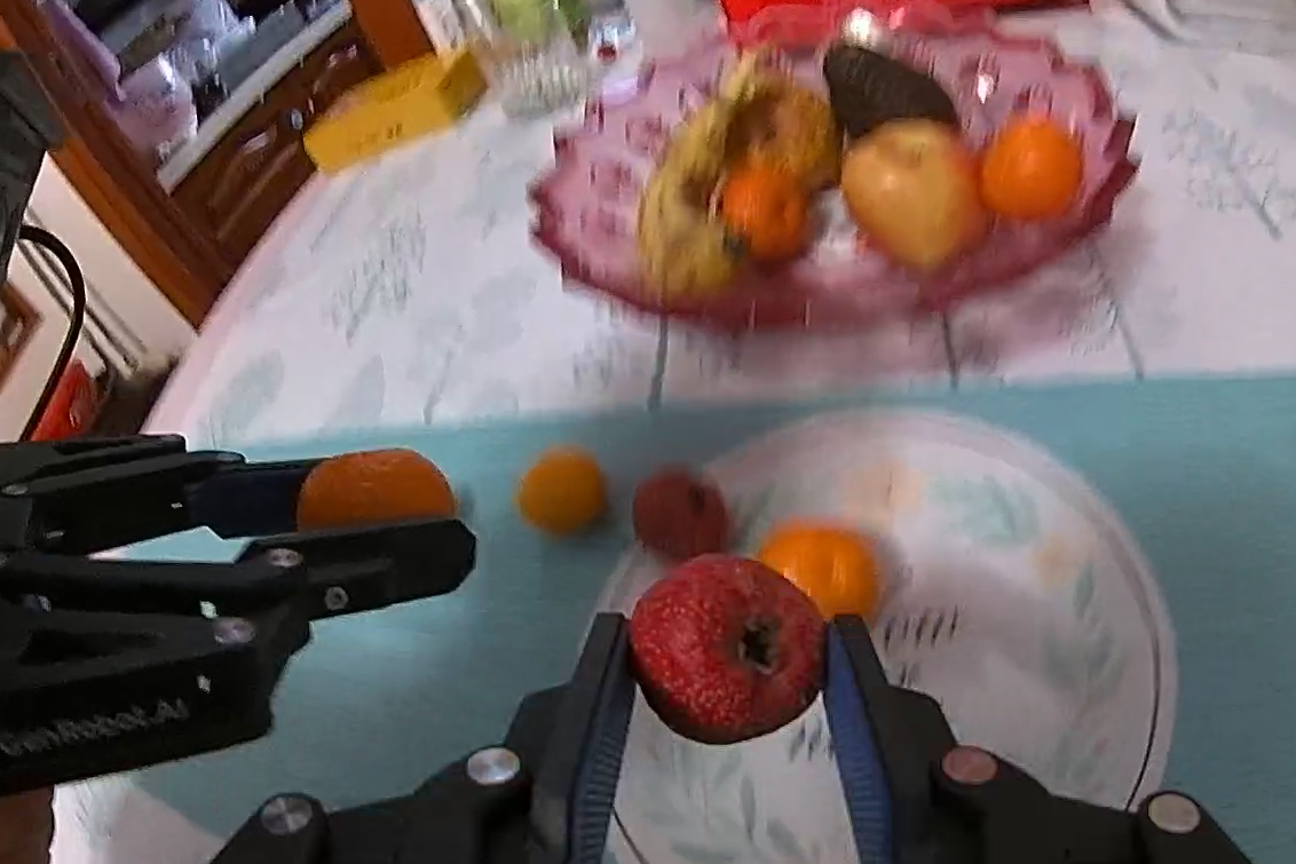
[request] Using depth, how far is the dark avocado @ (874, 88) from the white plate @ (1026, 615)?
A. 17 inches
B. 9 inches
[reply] B
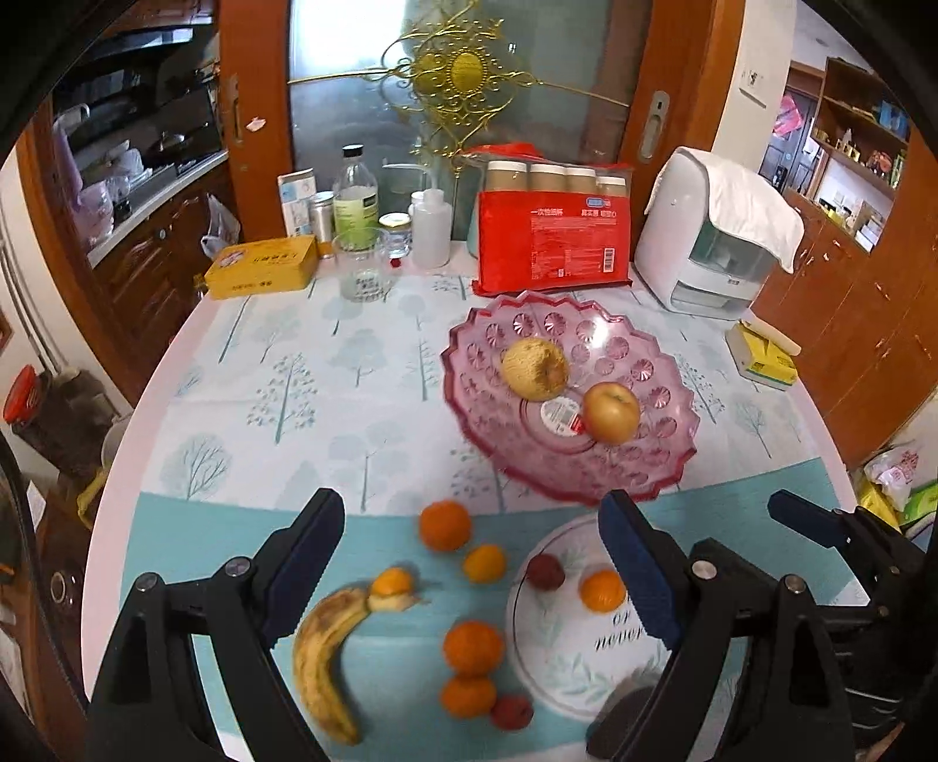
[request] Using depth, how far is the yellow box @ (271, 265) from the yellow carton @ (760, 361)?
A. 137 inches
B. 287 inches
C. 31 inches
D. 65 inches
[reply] C
